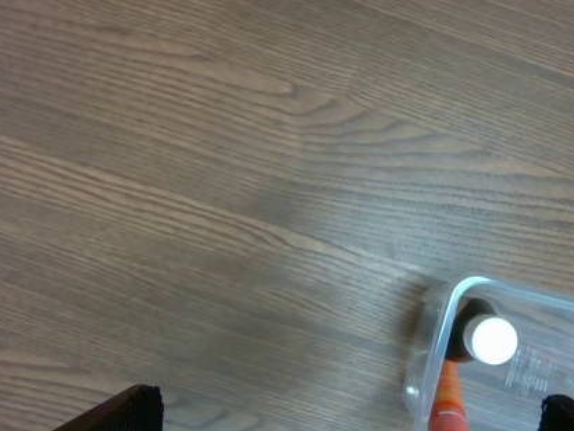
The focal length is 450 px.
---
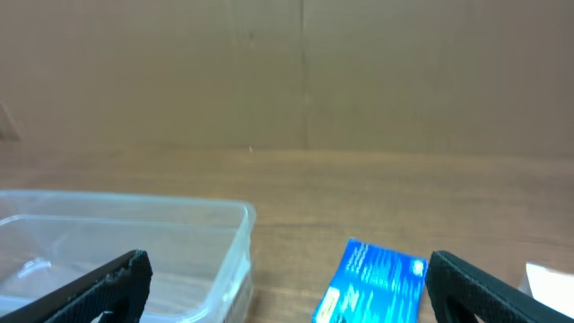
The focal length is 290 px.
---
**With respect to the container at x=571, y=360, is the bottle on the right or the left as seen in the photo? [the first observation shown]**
Left.

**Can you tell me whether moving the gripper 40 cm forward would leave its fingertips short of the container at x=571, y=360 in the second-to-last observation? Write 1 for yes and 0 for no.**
0

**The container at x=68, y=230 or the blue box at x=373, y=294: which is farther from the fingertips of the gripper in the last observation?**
The container.

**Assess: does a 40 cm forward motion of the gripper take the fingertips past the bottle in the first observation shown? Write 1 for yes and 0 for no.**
1

